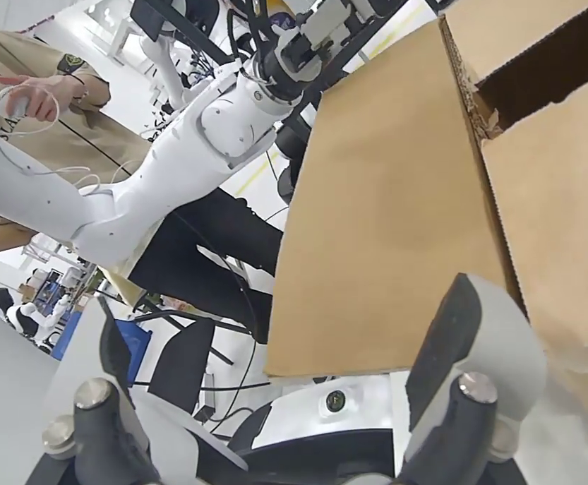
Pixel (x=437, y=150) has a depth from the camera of 0.197 m.
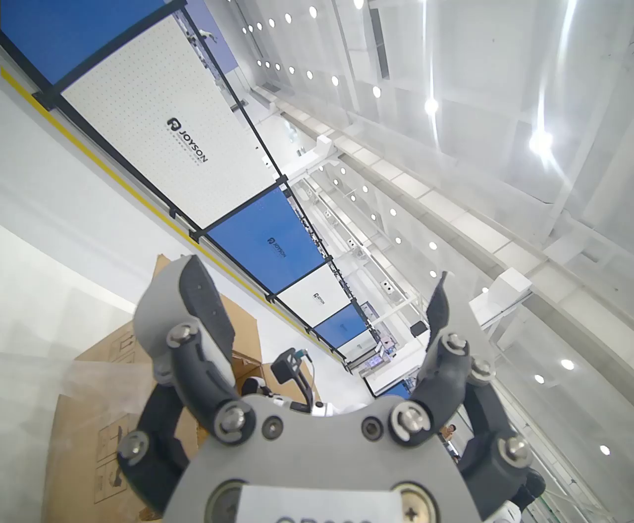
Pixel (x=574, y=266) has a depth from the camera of 4.096 m.
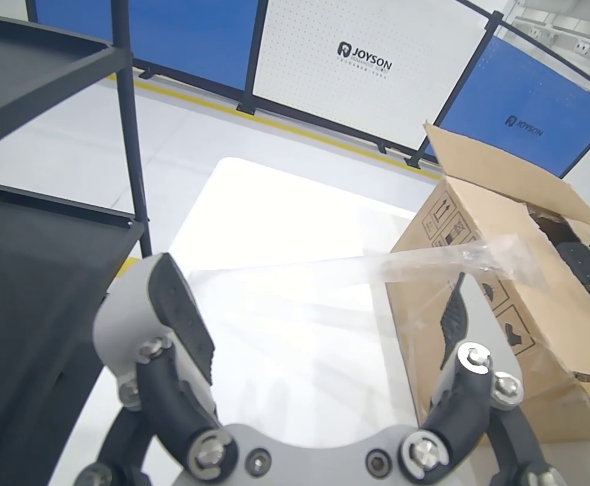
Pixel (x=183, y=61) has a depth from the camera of 2.111 m.
